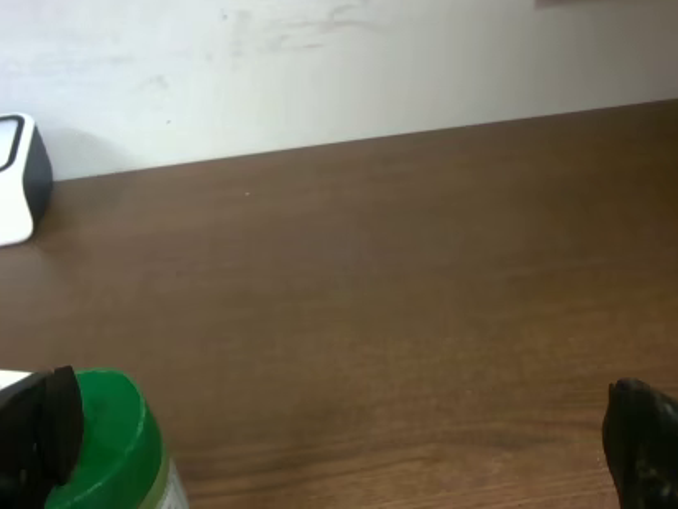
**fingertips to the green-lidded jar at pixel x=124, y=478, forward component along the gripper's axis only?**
2.3 inches

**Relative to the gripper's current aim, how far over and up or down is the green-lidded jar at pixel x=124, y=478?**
2.9 inches to the left, 3.7 inches down

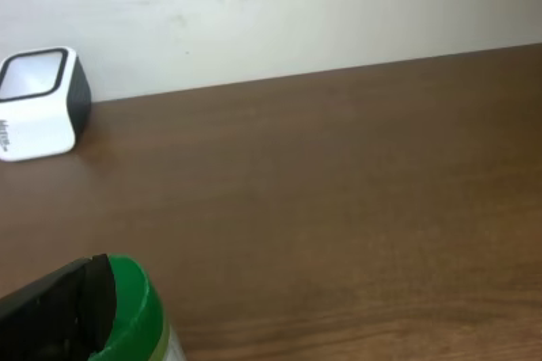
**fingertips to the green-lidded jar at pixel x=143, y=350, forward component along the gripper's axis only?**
2.3 inches

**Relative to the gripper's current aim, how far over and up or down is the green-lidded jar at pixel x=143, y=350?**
3.0 inches to the left, 3.7 inches down

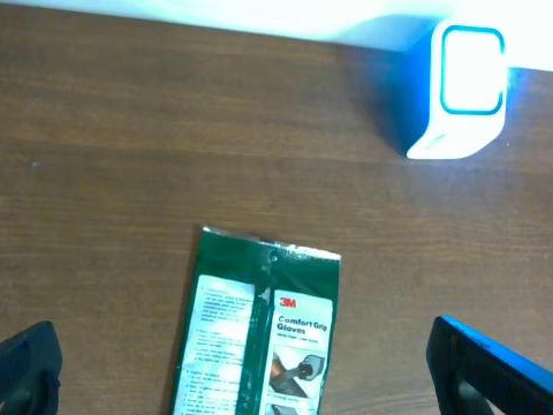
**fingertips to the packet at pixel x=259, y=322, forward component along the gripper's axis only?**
7.4 inches

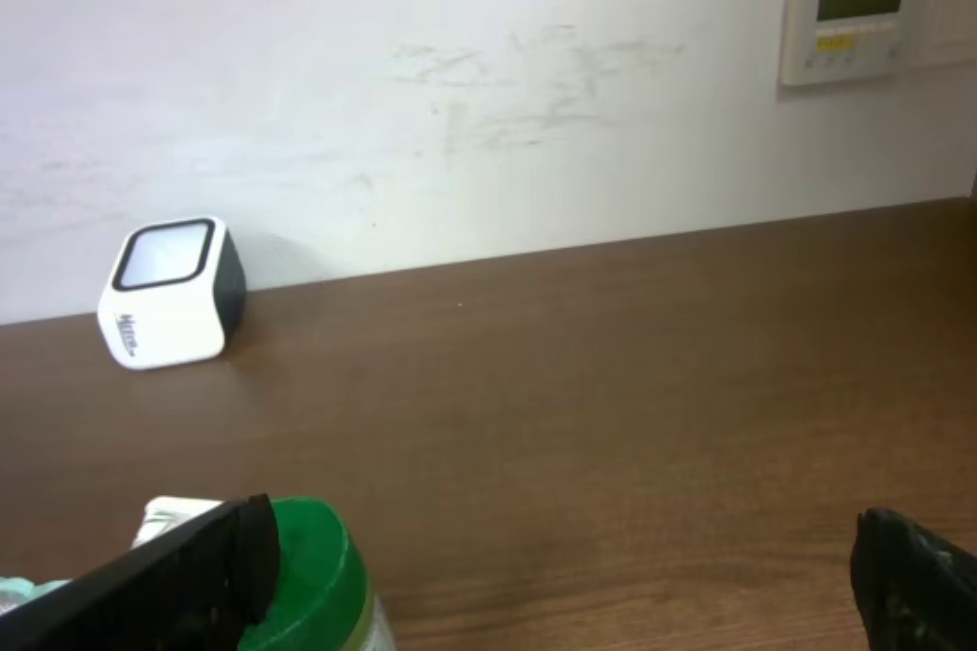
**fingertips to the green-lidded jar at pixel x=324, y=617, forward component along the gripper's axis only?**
2.3 inches

